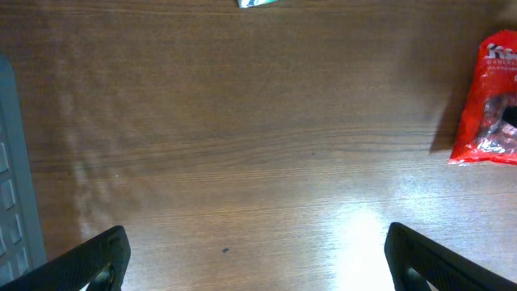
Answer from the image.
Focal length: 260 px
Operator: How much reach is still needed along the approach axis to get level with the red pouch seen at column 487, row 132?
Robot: 21.7 cm
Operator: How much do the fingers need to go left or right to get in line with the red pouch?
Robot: Right by 27.4 cm
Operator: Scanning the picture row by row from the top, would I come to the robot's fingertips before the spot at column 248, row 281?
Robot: Yes
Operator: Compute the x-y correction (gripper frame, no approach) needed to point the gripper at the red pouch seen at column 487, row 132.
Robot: Right by 27.4 cm, down by 5.0 cm
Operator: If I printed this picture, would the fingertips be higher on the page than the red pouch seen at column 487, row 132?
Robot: No
